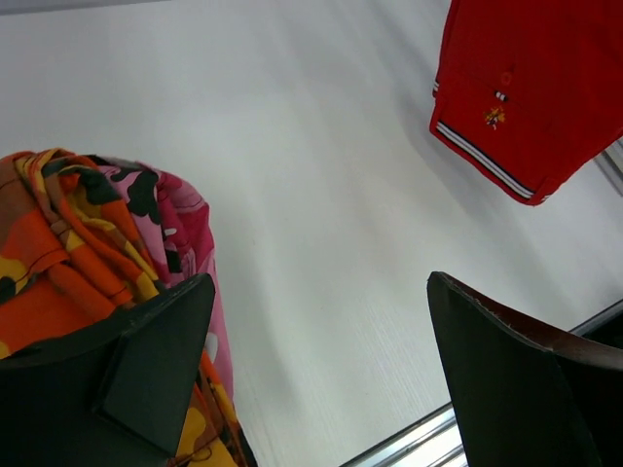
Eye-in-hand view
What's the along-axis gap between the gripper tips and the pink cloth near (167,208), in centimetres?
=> approximately 11.6 cm
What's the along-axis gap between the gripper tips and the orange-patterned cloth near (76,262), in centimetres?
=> approximately 5.2 cm
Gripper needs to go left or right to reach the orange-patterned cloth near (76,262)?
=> left
